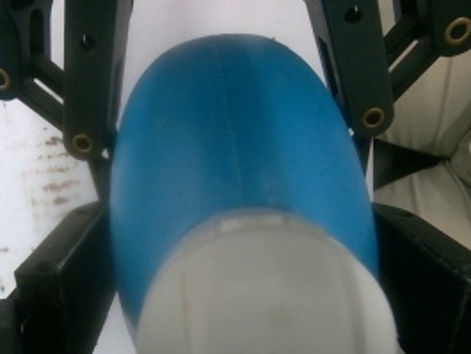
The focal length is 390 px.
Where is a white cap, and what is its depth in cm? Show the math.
Location: (265, 333)
Opposite edges: (141, 319), (391, 319)
Apparent size = 391 - 141 = 250 px
Real size ≈ 3.8 cm
Distance = focal length * real size / apparent size = 390 * 3.8 / 250 = 5.9 cm
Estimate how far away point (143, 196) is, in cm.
7.8
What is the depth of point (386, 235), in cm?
9.1
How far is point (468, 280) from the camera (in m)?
0.07
